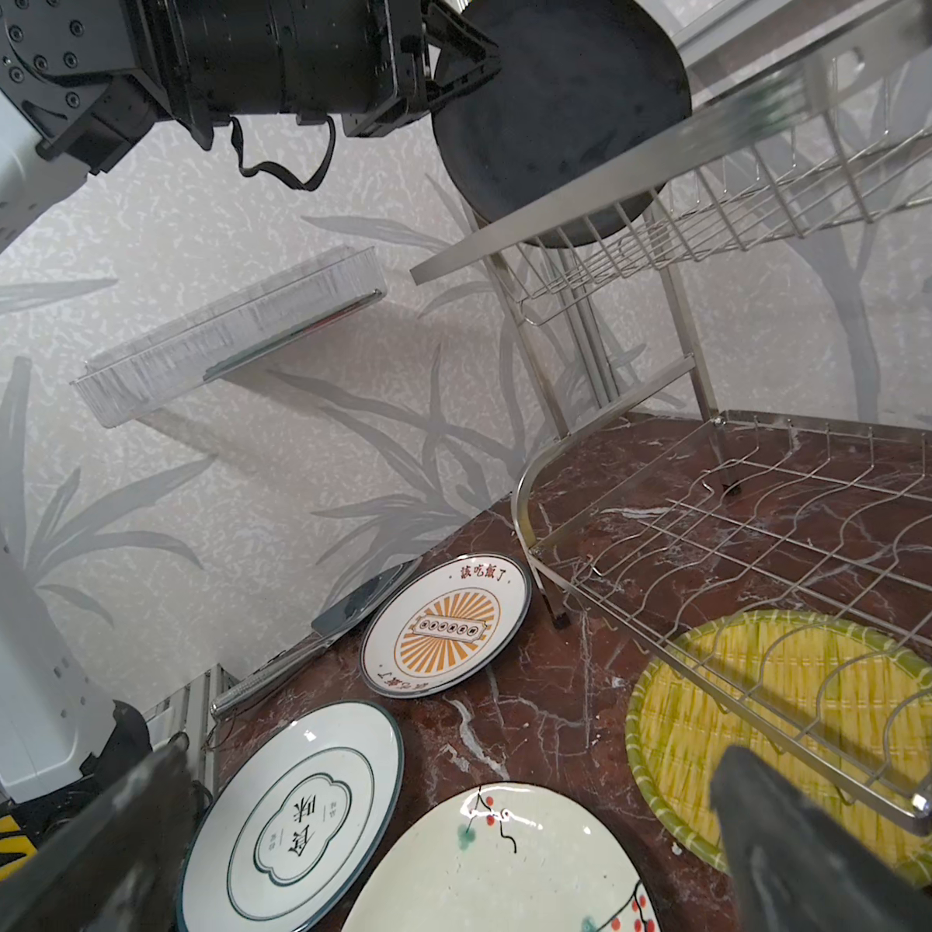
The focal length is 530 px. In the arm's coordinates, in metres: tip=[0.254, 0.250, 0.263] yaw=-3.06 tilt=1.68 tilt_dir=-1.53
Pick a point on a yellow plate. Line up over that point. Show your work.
Yellow plate: pixel (679, 729)
Spot straight below the gripper: below the picture
Gap right in the picture ≈ 0.066 m
Gap up in the picture ≈ 0.199 m
Picture right, in the arm's axes = (cos(yaw), sin(yaw)) = (cos(-3.06), sin(-3.06)) = (-0.997, -0.082)
Picture up, in the arm's axes = (-sin(yaw), cos(yaw)) = (0.082, -0.997)
Move = gap right × picture right + gap up × picture up = 0.066 × (-0.997, -0.082) + 0.199 × (0.082, -0.997) = (-0.049, -0.204) m
New position = tip + move = (0.254, 0.250) + (-0.049, -0.204) = (0.205, 0.046) m
Distance to move = √((-0.049)² + (-0.204)²) = 0.210 m
Lined up before moving (within 0.02 m)? 0.210 ≥ 0.02, so no
